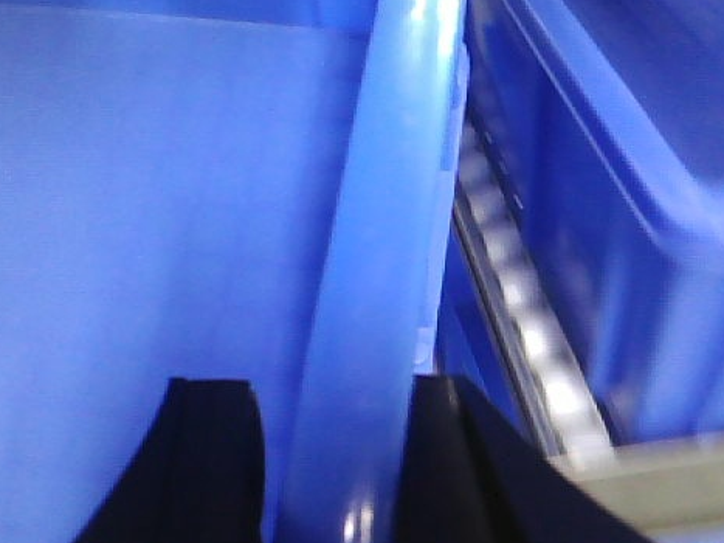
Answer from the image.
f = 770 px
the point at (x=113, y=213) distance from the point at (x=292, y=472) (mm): 232
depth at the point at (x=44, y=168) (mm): 318
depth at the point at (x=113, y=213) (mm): 305
